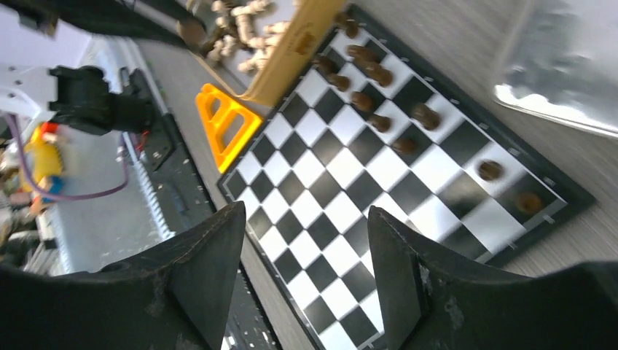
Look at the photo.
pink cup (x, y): Pink cup not visible.
board pixel: (327, 181)
estimated depth of the point at (549, 151): 25 centimetres.
the point at (588, 92) / the point at (186, 209) distance: 49 centimetres.
